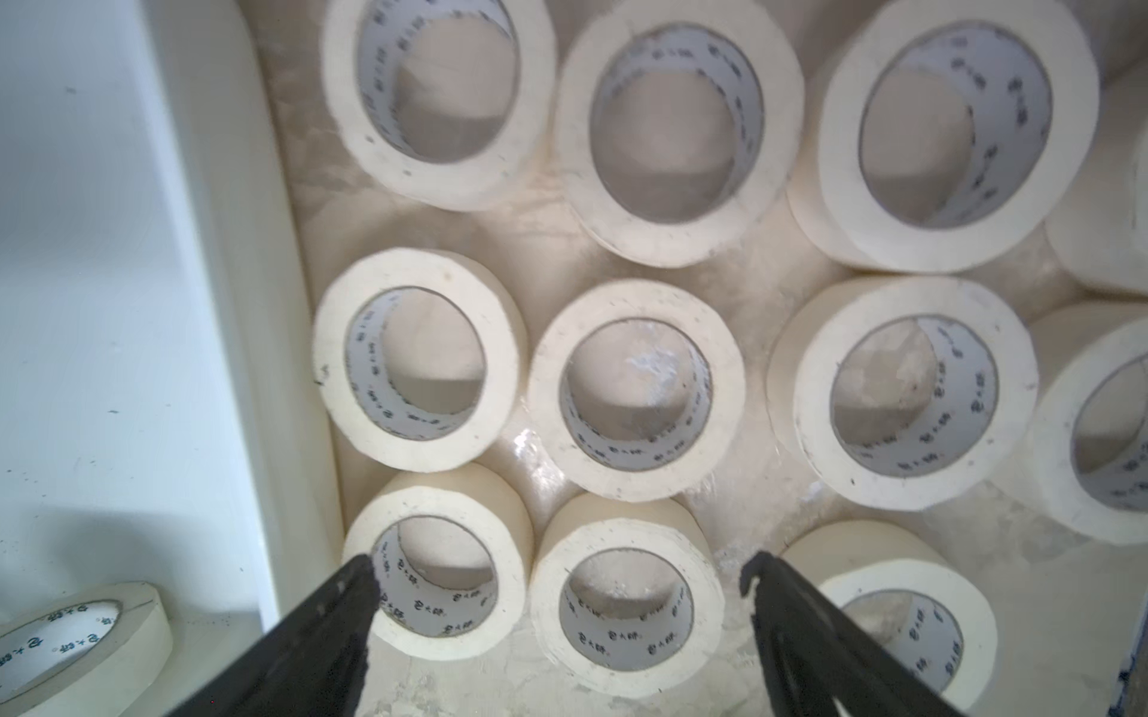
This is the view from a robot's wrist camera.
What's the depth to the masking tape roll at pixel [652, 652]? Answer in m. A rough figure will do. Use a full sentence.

The distance between the camera and the masking tape roll at pixel [652, 652] comes out to 0.26 m.

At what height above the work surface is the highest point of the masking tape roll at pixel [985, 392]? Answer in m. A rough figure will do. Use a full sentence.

The top of the masking tape roll at pixel [985, 392] is 0.04 m above the work surface.

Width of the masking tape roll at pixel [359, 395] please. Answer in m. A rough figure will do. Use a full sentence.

The masking tape roll at pixel [359, 395] is approximately 0.12 m in width.

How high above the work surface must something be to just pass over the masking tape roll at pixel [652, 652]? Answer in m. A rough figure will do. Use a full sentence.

Measured up from the work surface, the highest point of the masking tape roll at pixel [652, 652] is at 0.04 m.

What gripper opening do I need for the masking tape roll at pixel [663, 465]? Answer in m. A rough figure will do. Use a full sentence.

A gripper closing on the masking tape roll at pixel [663, 465] needs an opening of about 0.11 m.

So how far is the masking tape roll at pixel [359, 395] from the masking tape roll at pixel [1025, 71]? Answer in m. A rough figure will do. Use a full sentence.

The 3D distance between the masking tape roll at pixel [359, 395] and the masking tape roll at pixel [1025, 71] comes to 0.35 m.

